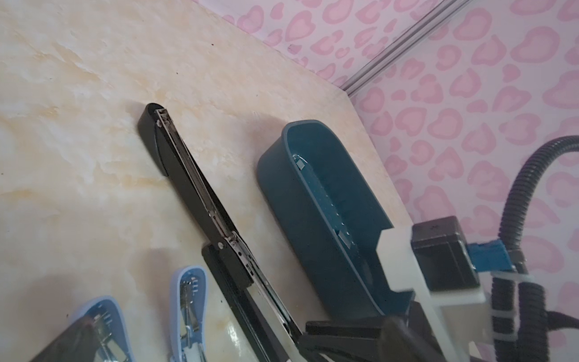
Is the black stapler seen at x=188, y=184 less than 50 centimetres from the camera?
Yes.
Is the surface at x=249, y=280 nearer to the point the photo was taken from than the light-blue staplers seen at x=193, y=335?
No.
Which sits closer to the camera, the surface at x=266, y=80 or the surface at x=297, y=30, in this frame?
The surface at x=266, y=80.
From this vantage point, how far off is the surface at x=302, y=250? Round it. Spell it out.
Thirty-six centimetres.
